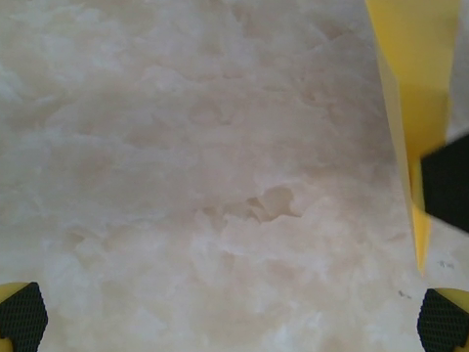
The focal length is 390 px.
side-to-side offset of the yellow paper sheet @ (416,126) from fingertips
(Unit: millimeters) right by 121
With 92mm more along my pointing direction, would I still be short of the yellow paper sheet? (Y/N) Y
